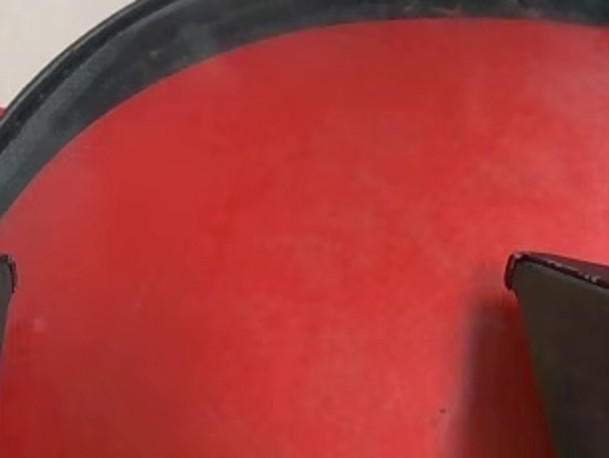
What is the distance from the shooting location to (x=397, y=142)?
0.436 feet

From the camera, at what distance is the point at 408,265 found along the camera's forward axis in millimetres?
118

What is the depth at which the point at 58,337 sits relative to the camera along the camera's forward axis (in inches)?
4.40

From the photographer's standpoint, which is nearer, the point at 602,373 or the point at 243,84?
the point at 602,373

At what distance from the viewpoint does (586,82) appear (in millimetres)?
139

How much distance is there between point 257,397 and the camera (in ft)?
0.347

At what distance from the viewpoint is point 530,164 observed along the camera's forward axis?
0.420 feet

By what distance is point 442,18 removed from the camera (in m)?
0.152

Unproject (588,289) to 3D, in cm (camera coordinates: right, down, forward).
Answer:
(3.0, 0.7, 8.9)

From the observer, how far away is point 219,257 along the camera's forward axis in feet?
0.391

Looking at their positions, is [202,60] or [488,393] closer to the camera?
[488,393]

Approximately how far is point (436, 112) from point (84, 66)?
0.064 meters

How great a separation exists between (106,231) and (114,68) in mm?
38

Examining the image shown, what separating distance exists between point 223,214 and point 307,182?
1.5 cm

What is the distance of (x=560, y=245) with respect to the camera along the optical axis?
11.9 cm

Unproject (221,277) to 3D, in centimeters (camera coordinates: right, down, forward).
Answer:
(-1.3, 0.7, 11.7)

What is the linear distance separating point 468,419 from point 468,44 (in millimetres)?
73

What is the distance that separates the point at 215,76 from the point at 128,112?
1.8cm

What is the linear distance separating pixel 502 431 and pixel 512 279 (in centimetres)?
2.0

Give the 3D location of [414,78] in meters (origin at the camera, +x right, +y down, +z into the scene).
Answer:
(0.019, -0.027, 0.142)
